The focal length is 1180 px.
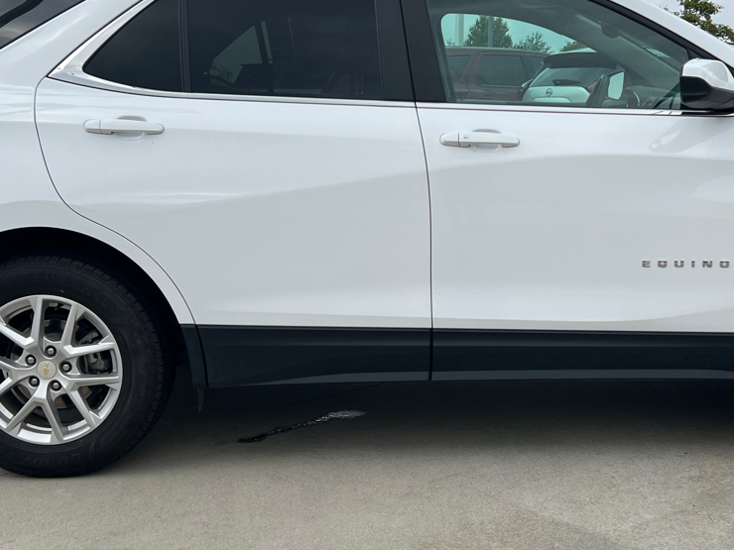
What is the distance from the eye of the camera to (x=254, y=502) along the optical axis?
4028 mm

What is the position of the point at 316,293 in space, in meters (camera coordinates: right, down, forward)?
(-0.17, 0.07, 4.17)

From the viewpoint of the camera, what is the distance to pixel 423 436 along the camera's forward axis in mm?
4719

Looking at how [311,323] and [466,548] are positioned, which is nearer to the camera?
[466,548]

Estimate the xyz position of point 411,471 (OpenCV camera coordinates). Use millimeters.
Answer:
(163, 710, 4283)

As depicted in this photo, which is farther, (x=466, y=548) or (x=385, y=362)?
(x=385, y=362)

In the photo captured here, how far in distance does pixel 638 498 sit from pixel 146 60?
2.32 meters

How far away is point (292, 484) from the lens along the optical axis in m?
4.20

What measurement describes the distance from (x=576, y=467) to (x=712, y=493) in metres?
0.53

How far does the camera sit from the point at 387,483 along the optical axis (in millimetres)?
4162

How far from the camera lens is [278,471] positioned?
4.36 m

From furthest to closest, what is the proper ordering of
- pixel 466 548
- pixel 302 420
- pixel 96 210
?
pixel 302 420 > pixel 96 210 > pixel 466 548

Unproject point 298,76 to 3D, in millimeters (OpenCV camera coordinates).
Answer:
(-244, -714, 4253)

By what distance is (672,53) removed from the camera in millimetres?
4160

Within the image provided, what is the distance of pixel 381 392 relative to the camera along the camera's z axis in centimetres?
543

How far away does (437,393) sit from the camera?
541cm

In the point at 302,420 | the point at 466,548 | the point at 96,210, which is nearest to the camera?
the point at 466,548

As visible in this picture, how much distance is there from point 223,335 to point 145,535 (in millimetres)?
773

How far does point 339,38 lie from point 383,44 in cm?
16

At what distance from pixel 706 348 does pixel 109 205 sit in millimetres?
2161

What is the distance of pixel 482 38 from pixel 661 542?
1.89m

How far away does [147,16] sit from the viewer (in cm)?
434
